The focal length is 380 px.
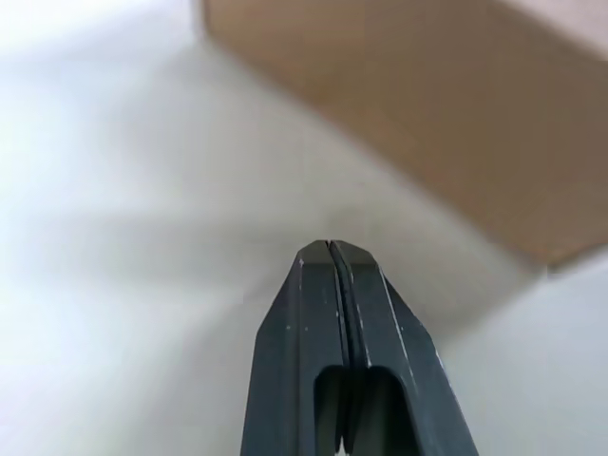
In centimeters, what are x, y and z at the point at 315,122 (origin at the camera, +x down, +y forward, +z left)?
(-3.4, 12.1, -0.4)

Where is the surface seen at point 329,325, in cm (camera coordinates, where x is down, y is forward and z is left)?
(1.6, 6.2, -0.4)

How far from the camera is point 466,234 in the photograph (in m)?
0.113

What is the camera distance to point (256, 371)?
0.191 ft

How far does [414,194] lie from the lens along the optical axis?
11.6 centimetres

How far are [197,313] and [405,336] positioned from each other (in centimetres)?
4.9

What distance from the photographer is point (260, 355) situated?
0.199 feet

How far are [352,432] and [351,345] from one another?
16mm

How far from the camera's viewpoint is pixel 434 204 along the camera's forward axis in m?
0.115

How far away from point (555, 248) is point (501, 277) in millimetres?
16

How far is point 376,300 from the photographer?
0.066 metres

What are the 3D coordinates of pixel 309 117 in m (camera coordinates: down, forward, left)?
(-0.036, 0.121, -0.002)

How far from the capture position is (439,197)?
4.52 inches

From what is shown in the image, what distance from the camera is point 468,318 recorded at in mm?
100

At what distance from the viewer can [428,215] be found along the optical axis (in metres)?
0.113
